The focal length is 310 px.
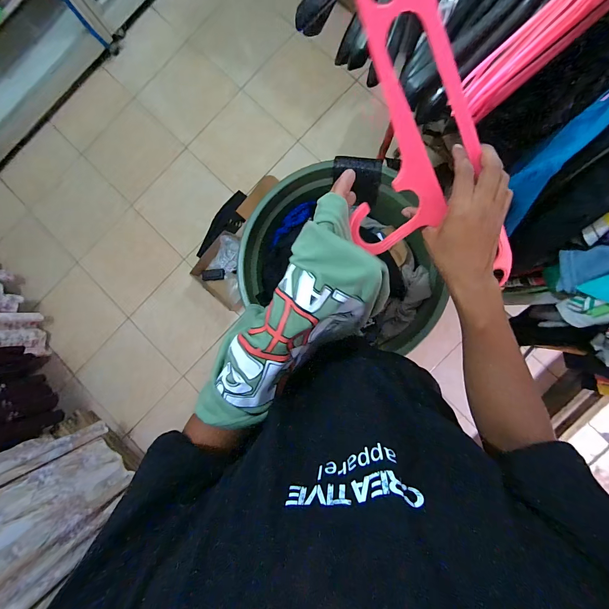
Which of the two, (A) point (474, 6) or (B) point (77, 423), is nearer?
(A) point (474, 6)

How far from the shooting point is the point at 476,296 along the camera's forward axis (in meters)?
0.37

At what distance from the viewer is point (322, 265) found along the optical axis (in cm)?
29.7

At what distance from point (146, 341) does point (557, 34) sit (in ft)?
5.96

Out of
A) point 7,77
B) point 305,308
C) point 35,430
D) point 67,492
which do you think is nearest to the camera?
point 305,308

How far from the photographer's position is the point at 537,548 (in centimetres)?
32.8

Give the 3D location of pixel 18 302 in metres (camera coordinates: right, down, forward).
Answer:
(-1.311, -0.008, 1.423)

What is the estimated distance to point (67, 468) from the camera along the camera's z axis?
107.0 cm

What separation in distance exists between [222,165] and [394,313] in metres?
1.43

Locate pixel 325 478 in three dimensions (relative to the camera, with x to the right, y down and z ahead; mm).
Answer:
(18, 145, 257)

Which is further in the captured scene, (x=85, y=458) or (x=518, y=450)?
(x=85, y=458)

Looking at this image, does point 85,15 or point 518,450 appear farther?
point 85,15

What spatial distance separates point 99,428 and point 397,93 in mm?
1519

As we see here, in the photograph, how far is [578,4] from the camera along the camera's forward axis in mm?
396

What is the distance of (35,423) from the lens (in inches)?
49.80

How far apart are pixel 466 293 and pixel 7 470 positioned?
1309 mm

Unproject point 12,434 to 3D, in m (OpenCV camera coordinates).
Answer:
(-1.115, 0.497, 1.182)

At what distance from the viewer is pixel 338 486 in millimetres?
249

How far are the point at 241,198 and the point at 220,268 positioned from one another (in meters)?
0.35

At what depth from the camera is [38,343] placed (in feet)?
4.78

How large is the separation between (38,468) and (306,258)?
122.9 centimetres

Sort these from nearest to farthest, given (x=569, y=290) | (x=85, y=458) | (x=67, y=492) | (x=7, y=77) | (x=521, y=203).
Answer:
1. (x=521, y=203)
2. (x=569, y=290)
3. (x=67, y=492)
4. (x=85, y=458)
5. (x=7, y=77)

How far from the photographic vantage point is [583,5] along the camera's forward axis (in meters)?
0.40
